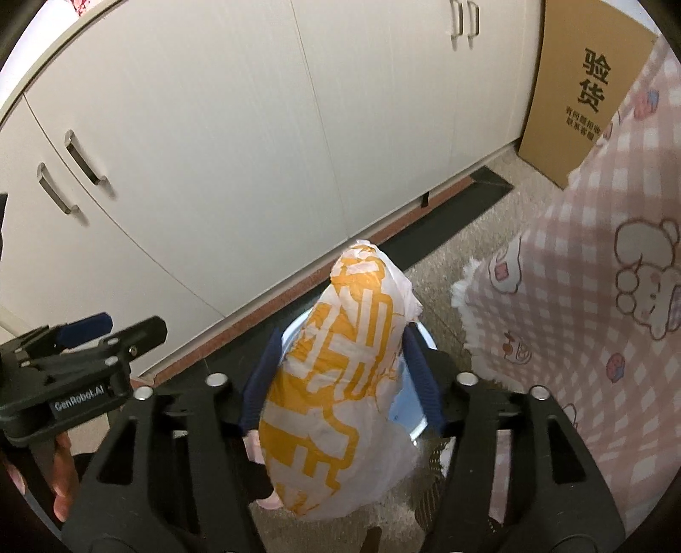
**Question:** Between the point at (x=272, y=68) and the point at (x=258, y=248), how much farther out is the latter? Answer in inches. Answer in JSON.
**Answer:** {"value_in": 9.3}

**Question:** Under 40 inches from the camera, the point at (x=368, y=135)? Answer in JSON.
**Answer:** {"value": true}

**Question:** I'd like the distance from the camera to the point at (x=365, y=162). Answer in inches. Answer in JSON.
**Answer:** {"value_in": 20.5}

**Question:** In three-dimensional space, how far apart are the point at (x=556, y=308) and the point at (x=258, y=248)? Answer in inches. Answer in JSON.
**Answer:** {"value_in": 19.9}

**Question:** How far into the scene is the point at (x=307, y=156), counting from the camera? Answer in inches. Answer in JSON.
**Answer:** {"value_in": 17.1}

**Question:** Find the distance between the point at (x=307, y=156) and the point at (x=272, y=68). Answer in inches. Answer in JSON.
**Answer:** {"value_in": 6.9}

**Question:** The point at (x=367, y=183) vs the point at (x=556, y=308): is the first one nearer the camera? Answer in JSON.
**Answer:** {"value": false}

